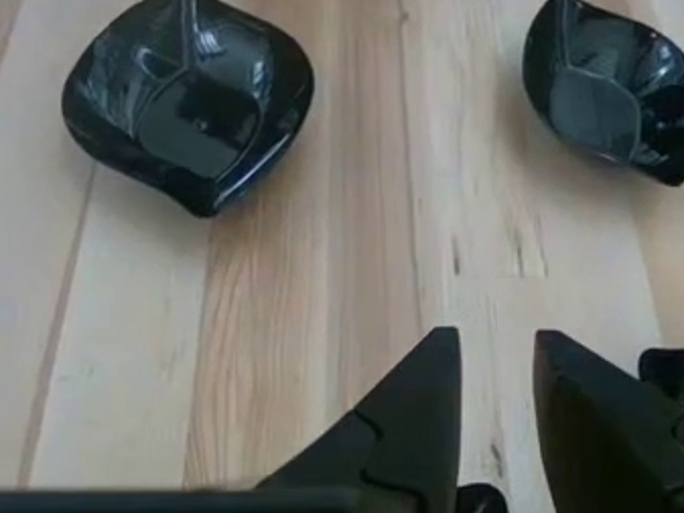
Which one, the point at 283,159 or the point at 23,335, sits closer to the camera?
the point at 23,335

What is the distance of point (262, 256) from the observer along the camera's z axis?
254 millimetres

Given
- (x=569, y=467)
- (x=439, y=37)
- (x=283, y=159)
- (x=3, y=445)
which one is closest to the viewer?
(x=569, y=467)

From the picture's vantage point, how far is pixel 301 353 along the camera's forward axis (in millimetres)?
237

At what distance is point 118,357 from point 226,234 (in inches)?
2.26

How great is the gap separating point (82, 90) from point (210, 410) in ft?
0.414

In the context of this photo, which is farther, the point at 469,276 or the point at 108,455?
the point at 469,276

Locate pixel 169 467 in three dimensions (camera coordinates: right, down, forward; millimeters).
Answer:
(-53, 66, 217)

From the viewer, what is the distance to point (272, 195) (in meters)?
0.266

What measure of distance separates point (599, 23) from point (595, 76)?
0.029 metres

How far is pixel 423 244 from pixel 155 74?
0.402 feet

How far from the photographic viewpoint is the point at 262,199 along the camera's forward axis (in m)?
0.265

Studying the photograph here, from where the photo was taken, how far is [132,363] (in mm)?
232

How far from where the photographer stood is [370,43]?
1.010ft

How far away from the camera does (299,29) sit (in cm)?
30.8

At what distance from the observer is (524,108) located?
0.299 m

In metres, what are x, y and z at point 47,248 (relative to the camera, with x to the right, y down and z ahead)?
(-0.102, -0.003, 0.249)

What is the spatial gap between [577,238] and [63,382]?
0.649 feet

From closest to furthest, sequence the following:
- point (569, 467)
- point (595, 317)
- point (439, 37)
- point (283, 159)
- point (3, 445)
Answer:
point (569, 467) < point (3, 445) < point (595, 317) < point (283, 159) < point (439, 37)

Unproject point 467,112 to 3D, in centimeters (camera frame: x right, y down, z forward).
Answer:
(5.8, -6.6, 29.4)

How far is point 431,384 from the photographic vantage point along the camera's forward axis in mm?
82

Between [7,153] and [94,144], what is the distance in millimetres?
42

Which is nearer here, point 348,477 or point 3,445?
point 348,477
